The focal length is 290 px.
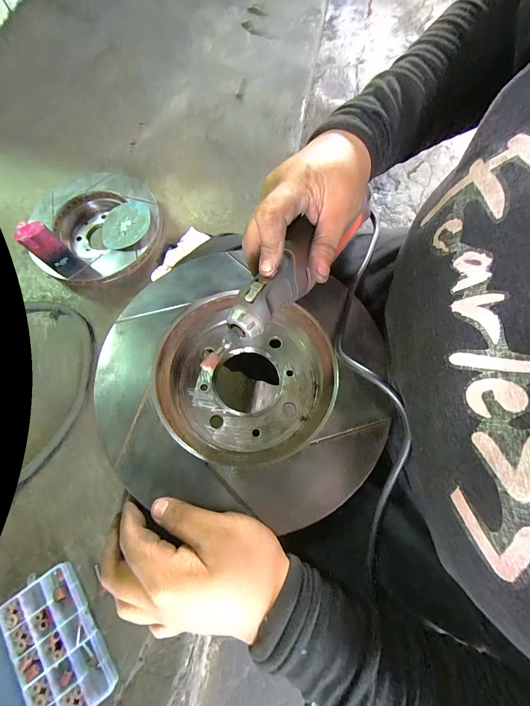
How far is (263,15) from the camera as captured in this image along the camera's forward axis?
80.3 centimetres

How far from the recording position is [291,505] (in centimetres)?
21.6

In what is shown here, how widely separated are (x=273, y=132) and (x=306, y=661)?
0.862 metres

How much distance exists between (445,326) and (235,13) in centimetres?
117.0

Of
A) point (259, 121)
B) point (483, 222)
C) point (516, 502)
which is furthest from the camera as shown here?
point (259, 121)

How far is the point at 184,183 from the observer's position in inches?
25.42

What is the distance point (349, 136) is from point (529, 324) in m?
0.176

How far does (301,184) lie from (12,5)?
1.379 metres

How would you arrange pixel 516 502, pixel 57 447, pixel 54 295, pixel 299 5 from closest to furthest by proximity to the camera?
1. pixel 516 502
2. pixel 57 447
3. pixel 54 295
4. pixel 299 5

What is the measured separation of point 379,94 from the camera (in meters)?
0.211

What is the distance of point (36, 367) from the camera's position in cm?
51.9

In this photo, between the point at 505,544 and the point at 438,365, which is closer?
the point at 505,544

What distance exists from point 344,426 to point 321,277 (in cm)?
12.1

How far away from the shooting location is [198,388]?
28.4 centimetres

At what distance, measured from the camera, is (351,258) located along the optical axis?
1.049 feet

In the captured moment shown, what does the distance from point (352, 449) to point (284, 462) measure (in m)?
0.055

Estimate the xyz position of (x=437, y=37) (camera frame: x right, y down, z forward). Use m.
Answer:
(0.131, -0.238, 0.218)

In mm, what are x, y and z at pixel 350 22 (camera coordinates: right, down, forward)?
(347, -1336, 1167)

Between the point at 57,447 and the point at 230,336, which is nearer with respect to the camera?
the point at 230,336

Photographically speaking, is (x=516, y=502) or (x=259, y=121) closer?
(x=516, y=502)

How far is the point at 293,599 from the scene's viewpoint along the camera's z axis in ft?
0.566

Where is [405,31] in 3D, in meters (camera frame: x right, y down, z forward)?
(0.546, -1.254, 1.124)

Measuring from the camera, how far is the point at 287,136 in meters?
0.679
